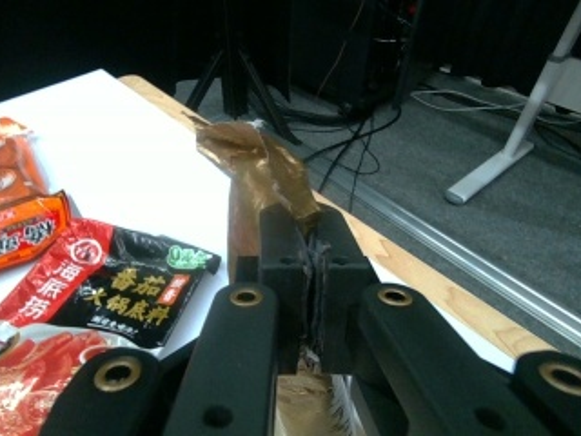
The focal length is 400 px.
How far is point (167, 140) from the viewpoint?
509 mm

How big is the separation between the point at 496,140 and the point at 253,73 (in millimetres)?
1009

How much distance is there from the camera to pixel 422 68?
67.64 inches

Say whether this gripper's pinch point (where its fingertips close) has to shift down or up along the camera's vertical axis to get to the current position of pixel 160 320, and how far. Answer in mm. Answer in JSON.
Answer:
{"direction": "down", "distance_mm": 73}

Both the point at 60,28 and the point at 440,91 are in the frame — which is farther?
the point at 440,91

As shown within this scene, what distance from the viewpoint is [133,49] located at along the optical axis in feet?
4.479

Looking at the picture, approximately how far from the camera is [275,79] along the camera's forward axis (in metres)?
1.552

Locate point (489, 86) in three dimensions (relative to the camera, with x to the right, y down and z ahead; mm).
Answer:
(933, -623, 1940)

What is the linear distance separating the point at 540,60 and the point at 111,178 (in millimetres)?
1910

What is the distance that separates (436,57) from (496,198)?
0.874 meters

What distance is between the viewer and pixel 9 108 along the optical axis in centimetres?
55.7

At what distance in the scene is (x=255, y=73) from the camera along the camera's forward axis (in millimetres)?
1562

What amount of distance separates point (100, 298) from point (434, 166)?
4.659 ft

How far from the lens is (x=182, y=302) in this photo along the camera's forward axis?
30.9 cm

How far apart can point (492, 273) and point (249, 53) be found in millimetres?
1167

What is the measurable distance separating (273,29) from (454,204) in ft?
2.894

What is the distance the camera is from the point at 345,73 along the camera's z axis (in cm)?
158.1

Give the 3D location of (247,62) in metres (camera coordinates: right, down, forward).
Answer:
(-0.171, -0.615, 1.552)

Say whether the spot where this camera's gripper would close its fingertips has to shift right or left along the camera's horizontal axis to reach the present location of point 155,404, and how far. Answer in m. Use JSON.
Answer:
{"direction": "left", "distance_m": 0.018}

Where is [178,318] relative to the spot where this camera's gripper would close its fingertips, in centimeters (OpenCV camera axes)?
(-8.6, 7.2, 18.6)

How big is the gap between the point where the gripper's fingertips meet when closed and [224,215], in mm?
309

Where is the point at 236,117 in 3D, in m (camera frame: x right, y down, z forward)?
(-0.238, -0.442, 1.718)

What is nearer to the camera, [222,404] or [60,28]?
[222,404]

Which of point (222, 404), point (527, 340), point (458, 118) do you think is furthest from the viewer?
point (458, 118)

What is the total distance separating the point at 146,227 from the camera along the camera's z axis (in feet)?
1.302

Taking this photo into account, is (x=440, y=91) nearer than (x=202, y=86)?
No

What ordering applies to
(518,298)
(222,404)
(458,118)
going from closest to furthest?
(222,404)
(518,298)
(458,118)
